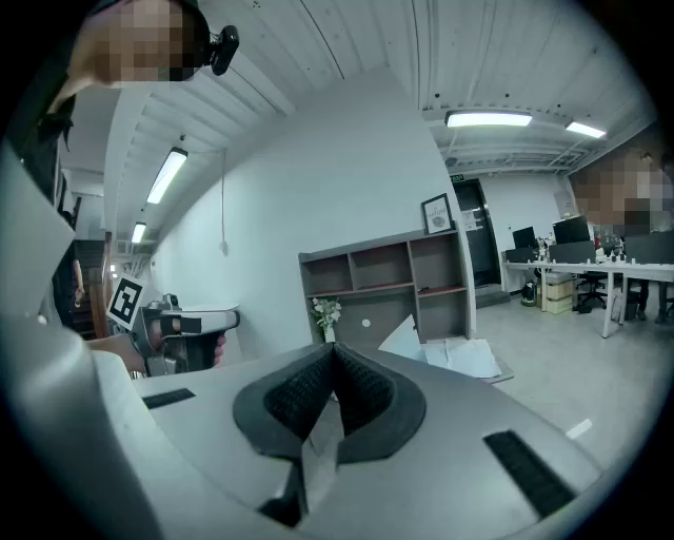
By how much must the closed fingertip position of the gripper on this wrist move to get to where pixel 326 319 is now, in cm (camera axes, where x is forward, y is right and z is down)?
(70.6, -5.0, 22.3)

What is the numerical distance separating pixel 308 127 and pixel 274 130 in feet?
1.35

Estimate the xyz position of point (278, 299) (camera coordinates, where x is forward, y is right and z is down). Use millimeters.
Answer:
(1163, -455, 247)

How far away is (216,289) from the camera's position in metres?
1.48

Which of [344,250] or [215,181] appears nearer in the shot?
[344,250]

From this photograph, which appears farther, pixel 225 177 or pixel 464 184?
pixel 464 184

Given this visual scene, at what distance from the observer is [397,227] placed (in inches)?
33.63

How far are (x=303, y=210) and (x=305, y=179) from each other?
23.6cm

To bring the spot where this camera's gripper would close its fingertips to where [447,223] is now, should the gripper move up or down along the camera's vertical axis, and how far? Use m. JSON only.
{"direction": "up", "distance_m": 0.270}

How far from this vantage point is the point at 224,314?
182 mm

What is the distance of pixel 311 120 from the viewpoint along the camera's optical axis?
1.04 meters

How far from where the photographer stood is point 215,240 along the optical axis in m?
1.47

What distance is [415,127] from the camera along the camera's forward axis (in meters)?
0.78

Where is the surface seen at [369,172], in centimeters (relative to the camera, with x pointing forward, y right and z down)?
(89.7, 19.5, -58.8)

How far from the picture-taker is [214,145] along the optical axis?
1323 millimetres

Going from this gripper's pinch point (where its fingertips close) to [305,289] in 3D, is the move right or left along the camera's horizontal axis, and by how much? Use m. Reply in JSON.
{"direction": "left", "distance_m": 0.184}

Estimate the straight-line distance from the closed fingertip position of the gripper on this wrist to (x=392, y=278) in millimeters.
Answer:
827

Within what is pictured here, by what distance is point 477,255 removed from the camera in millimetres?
2617

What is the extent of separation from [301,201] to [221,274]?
1.15 m

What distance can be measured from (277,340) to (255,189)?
4.312 feet

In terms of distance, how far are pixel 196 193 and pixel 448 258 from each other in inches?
115.36

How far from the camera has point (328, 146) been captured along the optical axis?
3.249 ft

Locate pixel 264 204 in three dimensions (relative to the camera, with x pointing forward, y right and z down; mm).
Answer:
(1201, -605, -520)

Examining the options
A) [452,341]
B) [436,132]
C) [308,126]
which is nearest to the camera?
[452,341]

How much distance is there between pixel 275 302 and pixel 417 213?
3.791 ft

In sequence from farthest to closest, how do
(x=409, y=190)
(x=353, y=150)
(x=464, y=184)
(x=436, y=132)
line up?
(x=464, y=184), (x=436, y=132), (x=353, y=150), (x=409, y=190)

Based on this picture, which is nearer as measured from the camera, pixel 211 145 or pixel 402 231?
pixel 402 231
